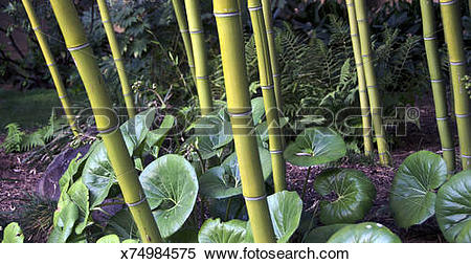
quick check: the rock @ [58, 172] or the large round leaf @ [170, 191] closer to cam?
The large round leaf.

